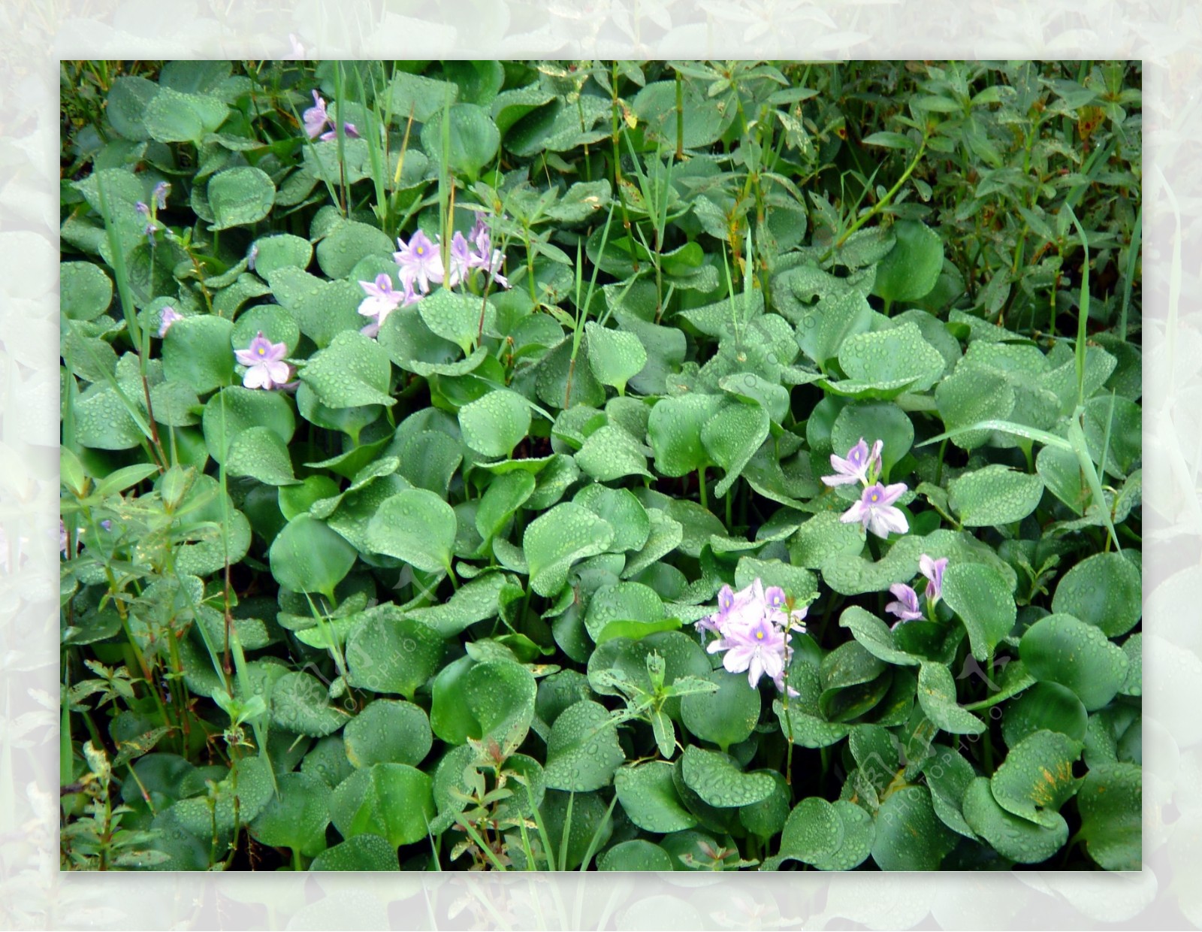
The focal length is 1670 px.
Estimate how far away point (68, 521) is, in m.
1.525
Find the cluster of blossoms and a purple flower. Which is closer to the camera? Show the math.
Cluster of blossoms: at (430, 270), depth ≈ 166.8 cm
Purple flower: at (754, 631), depth ≈ 146.3 cm
Compare the depths: 146.3 < 166.8
Answer: purple flower
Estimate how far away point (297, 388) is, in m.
1.615
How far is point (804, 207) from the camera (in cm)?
171.6
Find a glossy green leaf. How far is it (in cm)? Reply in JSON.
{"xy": [1075, 658], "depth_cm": 147.1}
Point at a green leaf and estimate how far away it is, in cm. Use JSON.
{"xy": [1013, 827], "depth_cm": 142.8}
